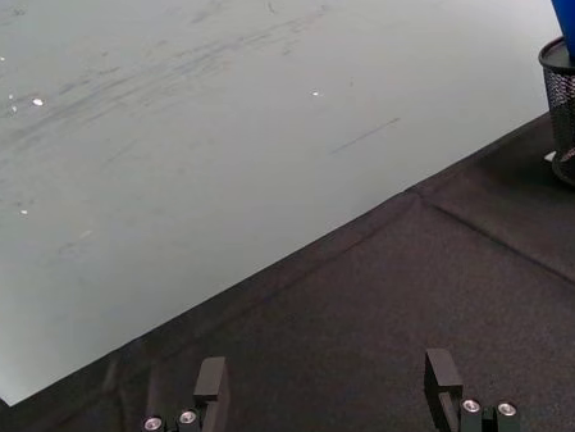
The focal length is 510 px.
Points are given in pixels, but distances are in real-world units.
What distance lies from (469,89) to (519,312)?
53.7 cm

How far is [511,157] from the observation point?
0.439 meters

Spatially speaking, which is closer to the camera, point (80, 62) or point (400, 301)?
point (400, 301)

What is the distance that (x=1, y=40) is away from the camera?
56.8cm

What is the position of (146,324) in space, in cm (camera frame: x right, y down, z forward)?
(-20.5, 15.8, 76.1)

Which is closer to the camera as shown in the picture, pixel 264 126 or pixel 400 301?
pixel 400 301

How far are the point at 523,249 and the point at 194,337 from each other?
0.254 meters

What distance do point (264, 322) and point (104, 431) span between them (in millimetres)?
130

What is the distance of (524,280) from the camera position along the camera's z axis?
1.043 feet

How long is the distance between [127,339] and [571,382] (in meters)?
0.640

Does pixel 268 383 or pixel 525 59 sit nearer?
pixel 268 383

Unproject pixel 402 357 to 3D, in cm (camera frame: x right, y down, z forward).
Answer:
(7.0, 8.4, 30.9)

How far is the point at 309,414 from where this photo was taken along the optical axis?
0.303 metres

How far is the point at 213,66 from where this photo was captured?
63.8cm

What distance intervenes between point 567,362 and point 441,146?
558 mm

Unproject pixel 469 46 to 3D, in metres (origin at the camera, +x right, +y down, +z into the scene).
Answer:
(0.272, -0.252, 0.724)

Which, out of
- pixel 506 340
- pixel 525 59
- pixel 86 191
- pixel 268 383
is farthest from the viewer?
pixel 525 59

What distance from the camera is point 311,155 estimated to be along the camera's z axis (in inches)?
28.50

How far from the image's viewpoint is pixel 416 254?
38.3cm

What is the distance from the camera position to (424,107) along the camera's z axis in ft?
2.436

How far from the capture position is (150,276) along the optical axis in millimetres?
731

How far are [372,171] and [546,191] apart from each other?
1.274 feet

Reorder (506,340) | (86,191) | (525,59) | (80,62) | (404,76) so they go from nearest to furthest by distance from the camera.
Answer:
(506,340) → (80,62) → (86,191) → (404,76) → (525,59)
